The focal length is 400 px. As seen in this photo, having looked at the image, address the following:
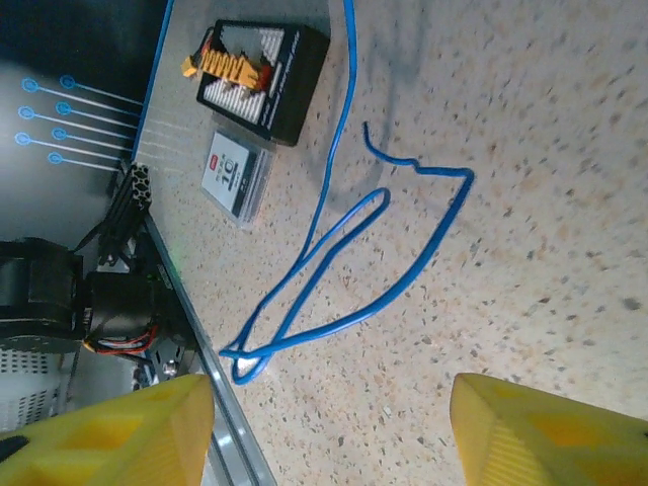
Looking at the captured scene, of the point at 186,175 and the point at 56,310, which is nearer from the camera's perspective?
the point at 56,310

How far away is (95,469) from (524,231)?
0.436ft

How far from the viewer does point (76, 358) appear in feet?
2.368

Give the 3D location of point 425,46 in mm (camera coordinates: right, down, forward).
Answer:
(45, -89, 175)

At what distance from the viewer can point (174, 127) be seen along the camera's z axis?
1.419ft

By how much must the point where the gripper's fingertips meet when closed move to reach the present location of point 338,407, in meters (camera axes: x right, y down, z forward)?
(0.005, 0.044, 0.102)

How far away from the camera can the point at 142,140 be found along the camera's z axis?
0.534 metres

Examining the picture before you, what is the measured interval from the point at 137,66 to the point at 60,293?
15.14 inches

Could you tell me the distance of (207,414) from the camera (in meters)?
0.090

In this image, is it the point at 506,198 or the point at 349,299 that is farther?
the point at 349,299

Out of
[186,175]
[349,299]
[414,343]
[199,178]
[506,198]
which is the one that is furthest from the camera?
[186,175]

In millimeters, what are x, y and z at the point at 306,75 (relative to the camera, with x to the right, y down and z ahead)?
(-11, -99, 229)

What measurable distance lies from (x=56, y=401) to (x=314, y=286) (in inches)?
28.12

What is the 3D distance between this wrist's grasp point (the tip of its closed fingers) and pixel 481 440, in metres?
0.033

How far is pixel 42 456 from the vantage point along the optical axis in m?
0.060

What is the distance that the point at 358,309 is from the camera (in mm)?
191

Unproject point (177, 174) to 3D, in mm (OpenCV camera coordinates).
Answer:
(-153, -75, 409)

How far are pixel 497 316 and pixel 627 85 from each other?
0.081 metres

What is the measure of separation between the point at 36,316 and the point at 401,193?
29.4cm

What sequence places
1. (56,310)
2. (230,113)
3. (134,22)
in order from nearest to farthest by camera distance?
(230,113), (56,310), (134,22)

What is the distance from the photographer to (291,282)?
236 mm

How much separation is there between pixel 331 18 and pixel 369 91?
0.065 m

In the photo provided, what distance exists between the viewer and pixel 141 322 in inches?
14.59

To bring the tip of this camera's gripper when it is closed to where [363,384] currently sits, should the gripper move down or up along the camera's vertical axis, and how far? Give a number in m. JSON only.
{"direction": "down", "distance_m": 0.029}

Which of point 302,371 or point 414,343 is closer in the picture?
point 414,343

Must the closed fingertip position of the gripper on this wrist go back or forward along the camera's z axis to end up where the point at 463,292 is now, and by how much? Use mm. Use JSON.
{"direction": "forward", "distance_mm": 57}

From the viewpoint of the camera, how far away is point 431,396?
15.6 cm
